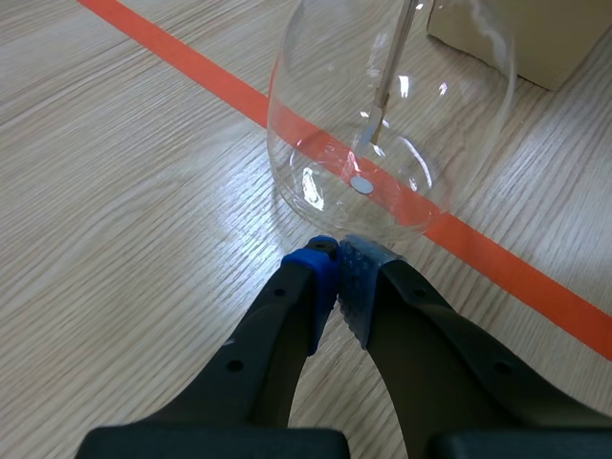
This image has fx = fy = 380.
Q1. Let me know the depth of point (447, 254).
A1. about 0.18 meters

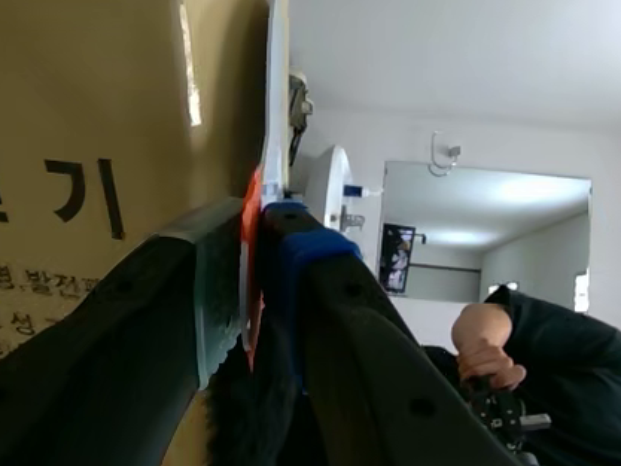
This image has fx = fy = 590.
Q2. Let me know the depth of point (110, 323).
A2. about 0.08 meters

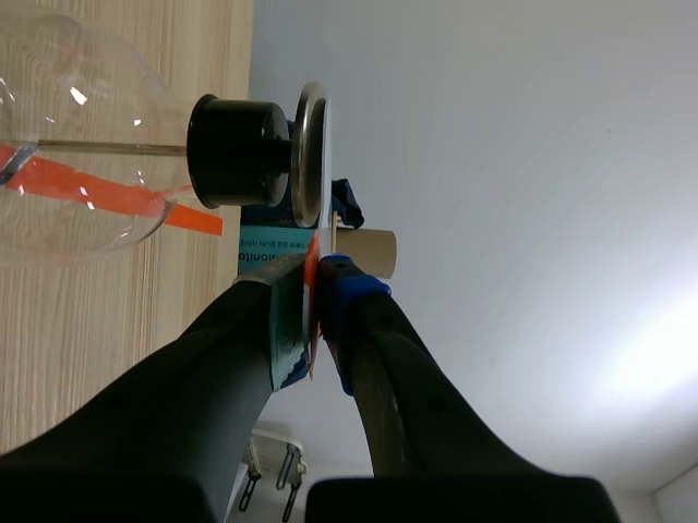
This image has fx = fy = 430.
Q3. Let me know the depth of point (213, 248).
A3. about 0.46 meters

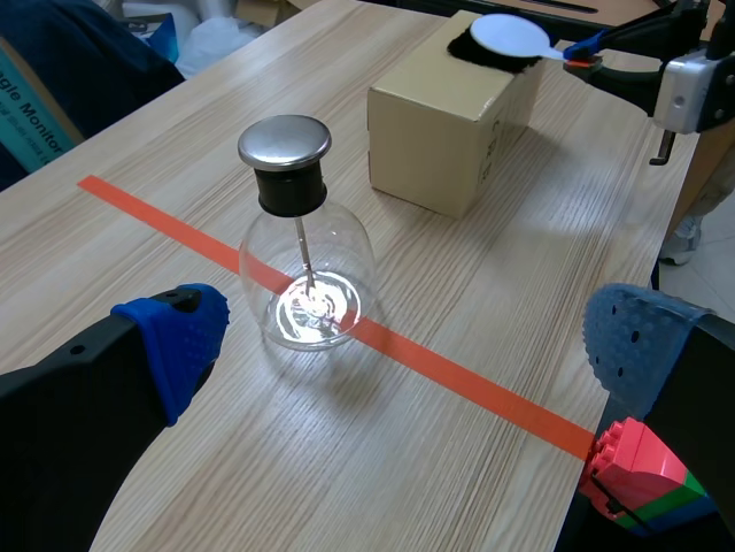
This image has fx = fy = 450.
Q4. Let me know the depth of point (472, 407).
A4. about 0.30 meters

